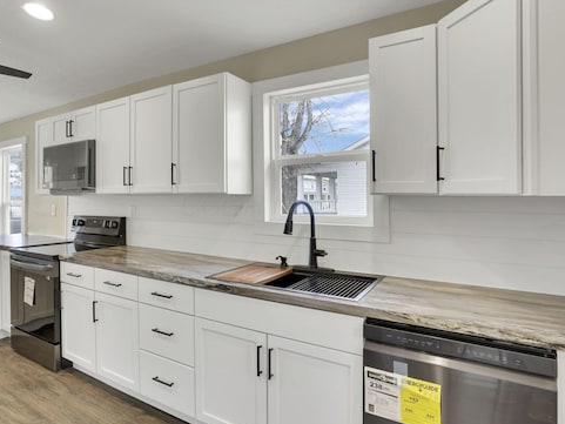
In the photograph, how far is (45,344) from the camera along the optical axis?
2.66 m

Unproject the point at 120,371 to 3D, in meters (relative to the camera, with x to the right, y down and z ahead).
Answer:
(-1.06, 1.04, 2.27)

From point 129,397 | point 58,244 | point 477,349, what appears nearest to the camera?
point 477,349

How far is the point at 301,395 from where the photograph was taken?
1.63 meters

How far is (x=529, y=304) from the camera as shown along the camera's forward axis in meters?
1.54

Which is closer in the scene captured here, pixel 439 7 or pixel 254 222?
pixel 439 7

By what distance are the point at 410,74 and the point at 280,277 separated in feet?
4.04

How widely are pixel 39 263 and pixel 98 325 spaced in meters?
0.80

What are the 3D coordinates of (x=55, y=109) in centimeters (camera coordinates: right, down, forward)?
(-259, -117, 386)

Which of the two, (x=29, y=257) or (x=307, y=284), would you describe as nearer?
(x=307, y=284)

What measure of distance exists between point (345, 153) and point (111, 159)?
1864mm

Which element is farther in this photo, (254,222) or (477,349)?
(254,222)

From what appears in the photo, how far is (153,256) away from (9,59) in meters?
2.06

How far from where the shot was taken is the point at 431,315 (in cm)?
137

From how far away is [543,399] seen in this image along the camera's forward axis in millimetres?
1198

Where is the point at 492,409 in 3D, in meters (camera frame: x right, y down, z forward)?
(0.68, 0.65, 1.25)

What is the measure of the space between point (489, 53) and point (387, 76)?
17.1 inches

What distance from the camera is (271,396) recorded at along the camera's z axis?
170cm

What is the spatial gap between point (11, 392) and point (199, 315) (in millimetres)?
1651

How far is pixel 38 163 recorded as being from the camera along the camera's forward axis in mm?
3248

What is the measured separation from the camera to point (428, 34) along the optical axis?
1.64 m

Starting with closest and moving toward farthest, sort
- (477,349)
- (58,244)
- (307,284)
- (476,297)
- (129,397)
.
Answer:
(477,349), (476,297), (307,284), (129,397), (58,244)

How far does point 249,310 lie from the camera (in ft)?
5.70
